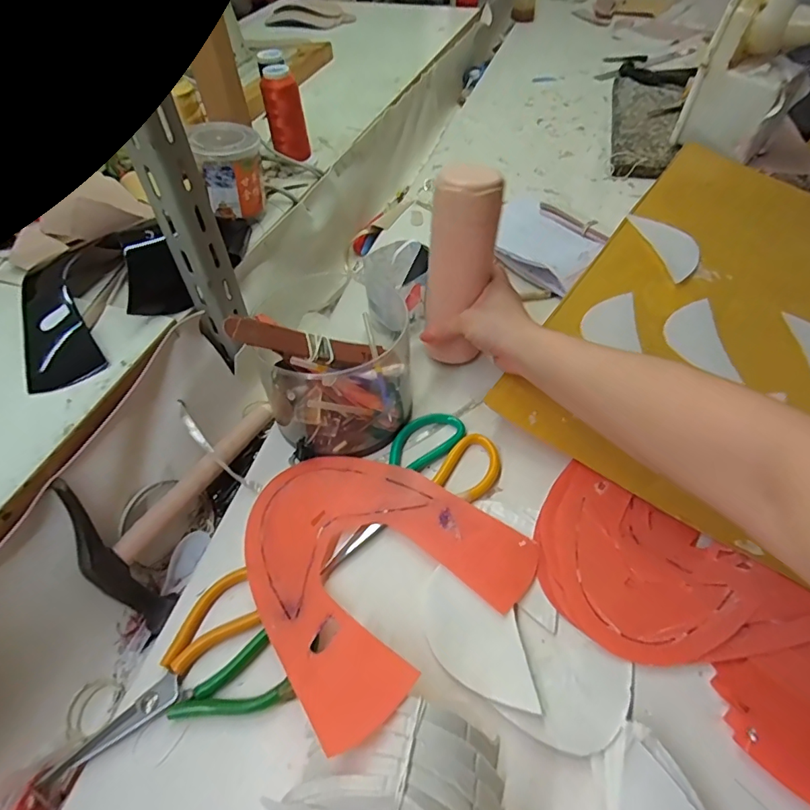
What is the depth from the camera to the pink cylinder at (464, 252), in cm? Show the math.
Edge pixels: (470, 165), (453, 364)
Real size parallel to the image plane: about 19.8 cm
Apparent size = sqrt((470 - 453)^2 + (364 - 165)^2) = 200 px
Focal length: about 500 px
Distance = focal length * real size / apparent size = 500 * 19.8 / 200 = 49.5 cm
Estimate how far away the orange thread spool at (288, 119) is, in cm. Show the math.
Edge pixels: (276, 64), (296, 160)
Real size parallel to the image plane: about 13.0 cm
Apparent size = sqrt((296 - 276)^2 + (160 - 64)^2) = 98 px
Distance = focal length * real size / apparent size = 500 * 13.0 / 98 = 66.3 cm
